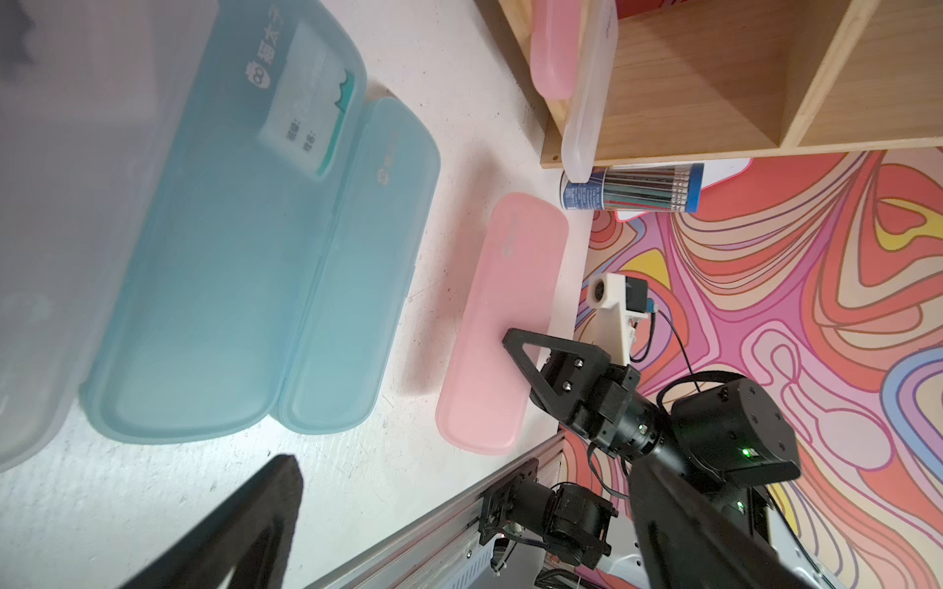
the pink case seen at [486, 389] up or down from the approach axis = down
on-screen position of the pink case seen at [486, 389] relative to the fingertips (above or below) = above
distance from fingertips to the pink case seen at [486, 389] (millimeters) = 192
